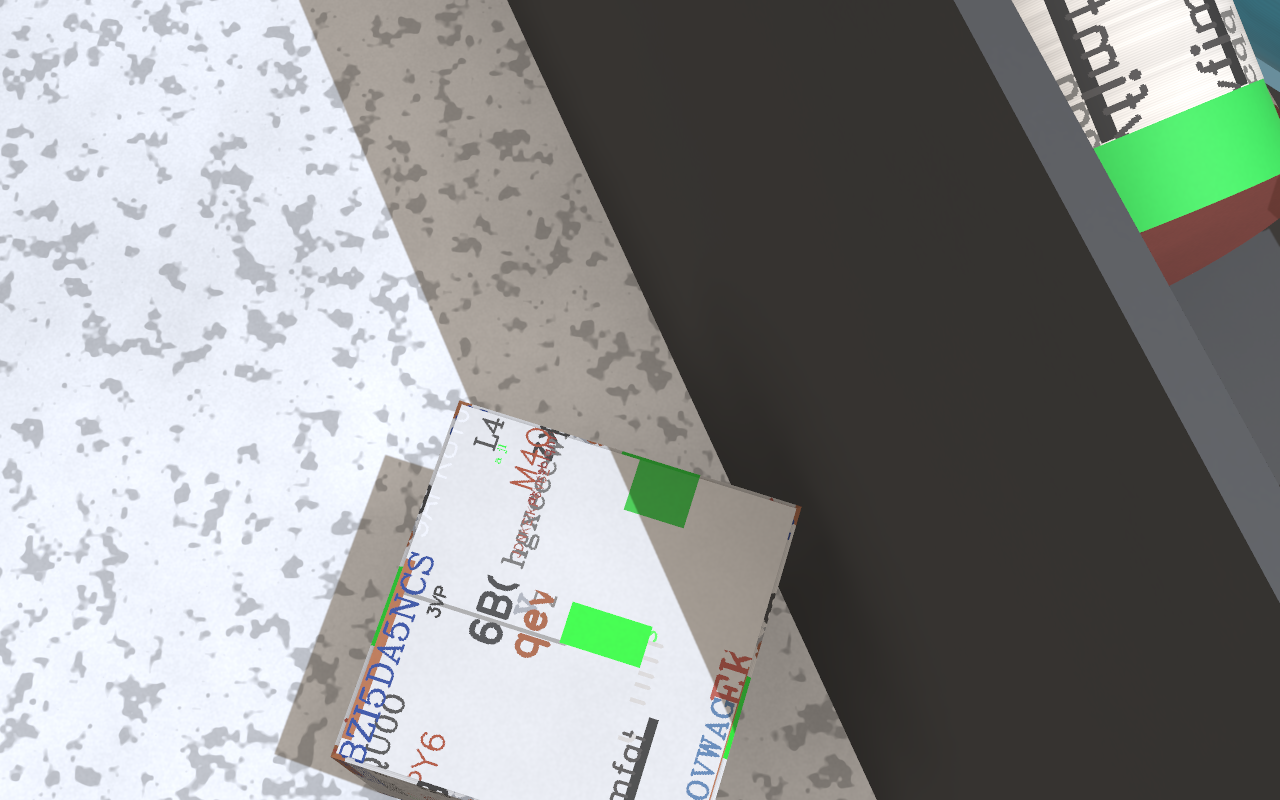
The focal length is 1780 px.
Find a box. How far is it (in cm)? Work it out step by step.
Location: (565, 625)
Edges: (392, 588), (744, 697)
Apparent size = √((744 − 392)² + (697 − 588)²) = 368 px
Actual size ≈ 6.2 cm
Depth = focal length × actual size / apparent size = 1780 × 6.2 / 368 = 30.0 cm
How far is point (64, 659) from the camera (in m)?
0.367
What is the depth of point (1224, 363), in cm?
39.0
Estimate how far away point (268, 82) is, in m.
0.406
